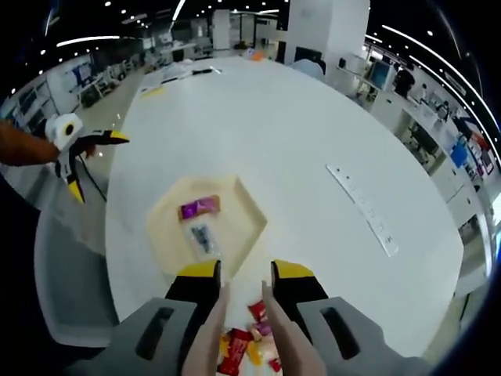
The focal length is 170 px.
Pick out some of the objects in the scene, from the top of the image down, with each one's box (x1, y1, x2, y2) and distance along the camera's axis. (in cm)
orange object: [251, 51, 265, 61]; 117.0 cm
yellow object: [110, 131, 129, 141]; 25.9 cm
white power strip: [326, 164, 398, 257]; 31.3 cm
beige hexagonal tray: [147, 175, 267, 280]; 29.5 cm
purple candy packet: [178, 195, 220, 222]; 30.6 cm
clear plastic packet: [182, 217, 221, 262]; 27.2 cm
yellow object: [178, 259, 218, 277]; 9.0 cm
yellow object: [274, 260, 315, 278]; 9.3 cm
red candy packet: [248, 300, 267, 323]; 20.9 cm
purple candy packet: [253, 321, 272, 337]; 18.8 cm

